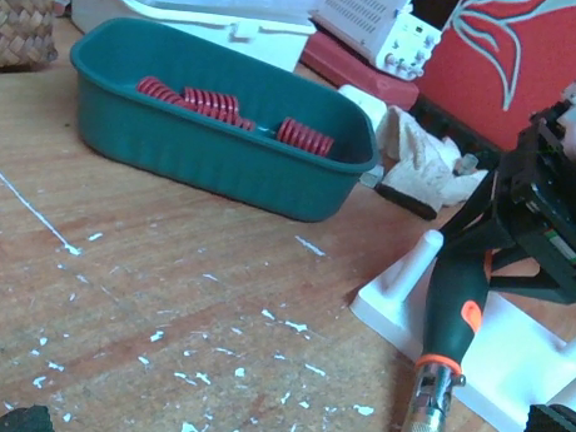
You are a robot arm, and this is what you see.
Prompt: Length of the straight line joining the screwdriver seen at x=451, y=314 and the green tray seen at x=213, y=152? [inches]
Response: 7.8

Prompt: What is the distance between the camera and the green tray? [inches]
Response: 14.0

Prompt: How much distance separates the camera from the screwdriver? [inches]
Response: 11.6

